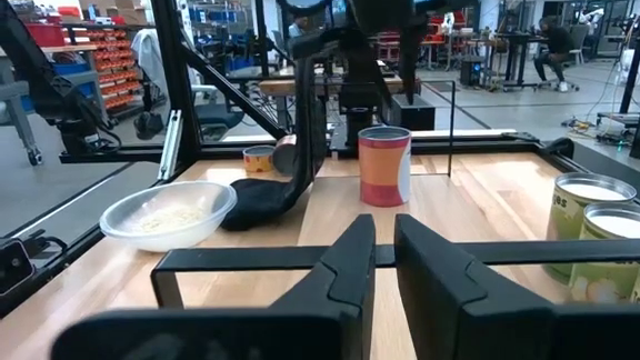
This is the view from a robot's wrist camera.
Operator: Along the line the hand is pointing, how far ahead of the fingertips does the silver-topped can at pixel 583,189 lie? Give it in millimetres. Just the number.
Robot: 228
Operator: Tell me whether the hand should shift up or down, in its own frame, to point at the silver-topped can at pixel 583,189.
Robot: down
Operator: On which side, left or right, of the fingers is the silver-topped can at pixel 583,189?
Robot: right
